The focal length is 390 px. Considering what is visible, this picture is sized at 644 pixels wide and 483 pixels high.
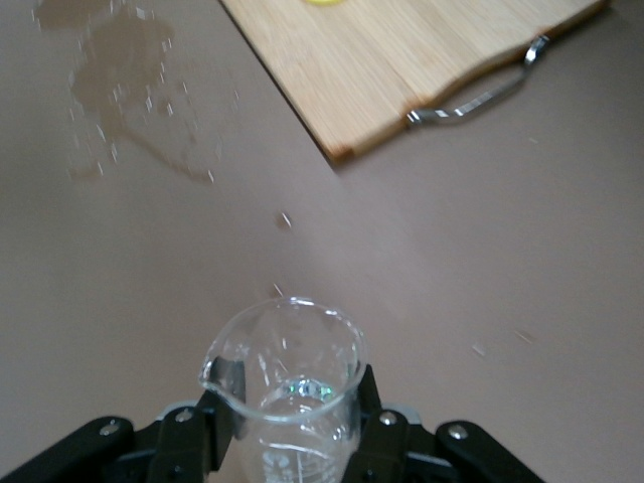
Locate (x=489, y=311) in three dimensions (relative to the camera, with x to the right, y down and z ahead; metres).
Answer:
(0.102, 0.042, 0.239)

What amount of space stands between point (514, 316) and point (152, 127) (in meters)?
0.311

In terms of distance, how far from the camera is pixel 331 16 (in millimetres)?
308

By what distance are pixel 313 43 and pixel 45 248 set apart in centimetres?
26.8

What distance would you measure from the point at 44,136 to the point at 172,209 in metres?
0.157

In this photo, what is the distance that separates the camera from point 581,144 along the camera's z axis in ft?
0.856

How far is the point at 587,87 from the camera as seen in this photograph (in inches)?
10.73

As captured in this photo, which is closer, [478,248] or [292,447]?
[292,447]

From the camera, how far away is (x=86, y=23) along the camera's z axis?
37.9 cm

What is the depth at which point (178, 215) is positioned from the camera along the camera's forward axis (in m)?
0.297

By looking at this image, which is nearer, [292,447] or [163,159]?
[292,447]

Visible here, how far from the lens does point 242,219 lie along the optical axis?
28.7 cm

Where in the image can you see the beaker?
[284,373]

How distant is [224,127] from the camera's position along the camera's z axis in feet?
1.030

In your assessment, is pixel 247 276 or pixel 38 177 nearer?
pixel 247 276

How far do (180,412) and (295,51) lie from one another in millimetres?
275

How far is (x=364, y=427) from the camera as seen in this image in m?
0.112

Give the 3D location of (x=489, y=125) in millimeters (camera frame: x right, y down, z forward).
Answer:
(117, -84, 276)
